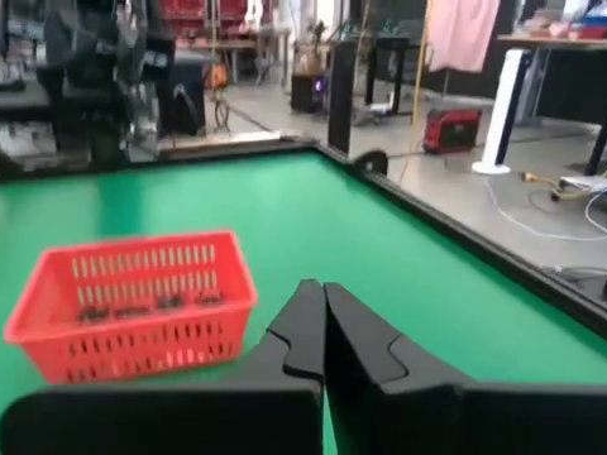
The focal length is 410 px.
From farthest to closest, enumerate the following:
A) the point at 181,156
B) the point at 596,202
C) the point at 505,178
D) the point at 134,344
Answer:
1. the point at 505,178
2. the point at 596,202
3. the point at 181,156
4. the point at 134,344

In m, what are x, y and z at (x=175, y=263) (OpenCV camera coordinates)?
(-0.112, 0.031, 0.351)

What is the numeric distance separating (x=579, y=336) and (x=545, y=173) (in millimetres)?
2872

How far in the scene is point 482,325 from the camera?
34.7cm

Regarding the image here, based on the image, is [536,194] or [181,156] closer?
[181,156]

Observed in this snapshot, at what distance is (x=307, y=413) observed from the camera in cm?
3.5

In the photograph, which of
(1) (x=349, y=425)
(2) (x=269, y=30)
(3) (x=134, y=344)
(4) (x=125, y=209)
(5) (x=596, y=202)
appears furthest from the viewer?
(2) (x=269, y=30)

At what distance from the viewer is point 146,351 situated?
0.885 ft

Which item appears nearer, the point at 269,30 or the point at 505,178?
the point at 505,178

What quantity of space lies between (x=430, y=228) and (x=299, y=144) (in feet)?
1.25

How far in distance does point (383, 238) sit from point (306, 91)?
3.40m

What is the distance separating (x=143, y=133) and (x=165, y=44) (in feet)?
0.80

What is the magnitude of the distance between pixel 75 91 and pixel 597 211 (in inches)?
104.31

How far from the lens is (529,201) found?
2.46 metres

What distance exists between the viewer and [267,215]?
1.829 feet

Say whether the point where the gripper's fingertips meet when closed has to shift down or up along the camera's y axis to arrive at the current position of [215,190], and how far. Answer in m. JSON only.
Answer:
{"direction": "up", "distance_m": 0.078}

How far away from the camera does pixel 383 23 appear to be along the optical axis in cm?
372.5

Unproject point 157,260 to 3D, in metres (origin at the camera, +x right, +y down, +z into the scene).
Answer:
(-0.126, 0.029, 0.345)

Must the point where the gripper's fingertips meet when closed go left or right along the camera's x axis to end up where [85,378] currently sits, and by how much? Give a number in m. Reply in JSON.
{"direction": "left", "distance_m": 0.157}

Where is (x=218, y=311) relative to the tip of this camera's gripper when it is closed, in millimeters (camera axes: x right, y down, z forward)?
(-62, 37, 158)

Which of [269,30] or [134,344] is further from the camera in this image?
[269,30]

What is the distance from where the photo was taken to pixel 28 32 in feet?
1.42

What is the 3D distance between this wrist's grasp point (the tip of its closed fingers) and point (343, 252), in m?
0.36

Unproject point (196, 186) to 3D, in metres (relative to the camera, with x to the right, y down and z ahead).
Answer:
(-0.174, -0.067, 0.658)

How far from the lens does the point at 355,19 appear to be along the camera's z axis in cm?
374.0

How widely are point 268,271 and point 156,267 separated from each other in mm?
128

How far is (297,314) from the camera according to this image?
83mm
